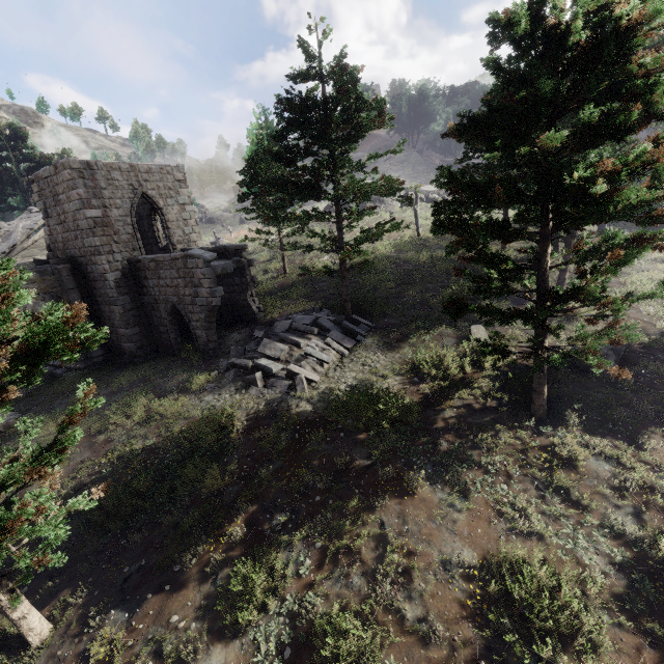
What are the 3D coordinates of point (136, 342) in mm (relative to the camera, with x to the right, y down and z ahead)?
(-10309, 574, 17500)

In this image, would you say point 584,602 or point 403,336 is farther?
point 403,336

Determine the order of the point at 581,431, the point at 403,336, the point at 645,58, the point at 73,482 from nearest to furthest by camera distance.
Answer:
the point at 645,58 < the point at 581,431 < the point at 73,482 < the point at 403,336

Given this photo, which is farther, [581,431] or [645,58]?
[581,431]

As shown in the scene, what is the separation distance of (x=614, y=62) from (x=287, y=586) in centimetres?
1103

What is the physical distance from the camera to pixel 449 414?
945 centimetres

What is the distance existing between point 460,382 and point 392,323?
5.46 meters

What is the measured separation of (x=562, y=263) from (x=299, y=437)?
8.09m

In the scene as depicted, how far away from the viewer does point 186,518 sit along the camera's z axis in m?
8.30

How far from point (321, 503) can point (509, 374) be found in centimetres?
662

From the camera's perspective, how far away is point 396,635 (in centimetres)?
532

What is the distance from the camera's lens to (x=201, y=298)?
14883 millimetres

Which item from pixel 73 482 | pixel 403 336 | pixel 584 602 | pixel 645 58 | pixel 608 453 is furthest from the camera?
pixel 403 336

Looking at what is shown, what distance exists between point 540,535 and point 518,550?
0.93 meters

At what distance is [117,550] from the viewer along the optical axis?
8.14 m

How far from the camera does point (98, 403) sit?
20.0ft

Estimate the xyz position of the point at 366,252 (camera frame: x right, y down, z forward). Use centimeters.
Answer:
(127, -290, 1213)

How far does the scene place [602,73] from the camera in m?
5.91

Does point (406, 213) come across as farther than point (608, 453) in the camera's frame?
Yes

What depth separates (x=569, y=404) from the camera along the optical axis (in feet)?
30.0

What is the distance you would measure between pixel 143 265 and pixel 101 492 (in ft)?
39.6

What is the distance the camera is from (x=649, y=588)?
5.47 meters

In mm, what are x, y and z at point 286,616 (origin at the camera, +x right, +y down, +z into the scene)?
(-808, 5100, 5945)
